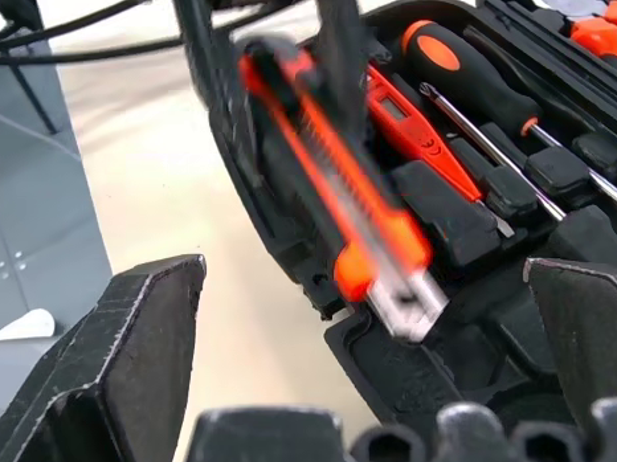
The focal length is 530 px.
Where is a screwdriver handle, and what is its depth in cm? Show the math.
Pixel: (441, 60)
Endpoints: (452, 101), (485, 58)
Apparent size = √((485 − 452)² + (101 − 58)²) = 54 px
Real size ≈ 2.4 cm
Distance = focal length × real size / apparent size = 530 × 2.4 / 54 = 23.6 cm
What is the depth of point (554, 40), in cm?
23.4
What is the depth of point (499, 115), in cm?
22.4
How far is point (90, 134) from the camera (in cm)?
28.4
